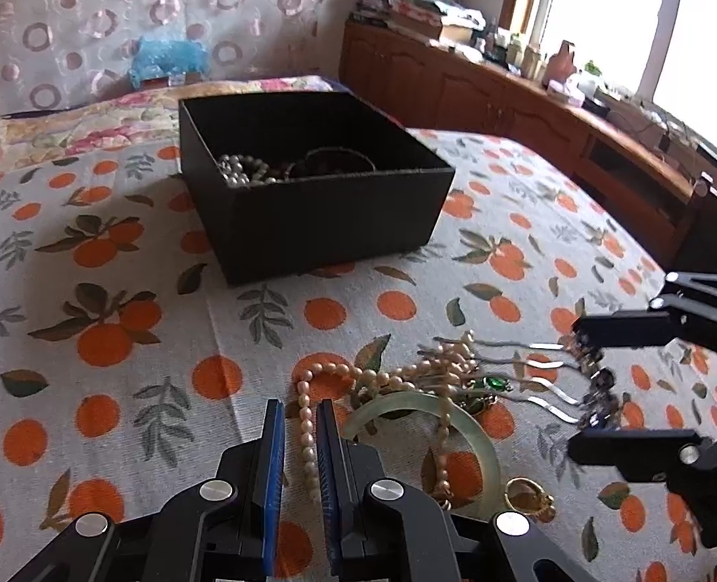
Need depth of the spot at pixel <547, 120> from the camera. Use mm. Approximately 1217 mm.
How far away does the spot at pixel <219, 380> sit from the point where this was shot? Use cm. Approximately 15.4 cm.
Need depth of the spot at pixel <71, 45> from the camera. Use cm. Approximately 124.1 cm.
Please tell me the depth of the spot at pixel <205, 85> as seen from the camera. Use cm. Approximately 119.4 cm.
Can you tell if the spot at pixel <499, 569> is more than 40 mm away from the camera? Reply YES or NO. YES.
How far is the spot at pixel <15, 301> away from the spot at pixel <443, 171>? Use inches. Approximately 9.3 in.
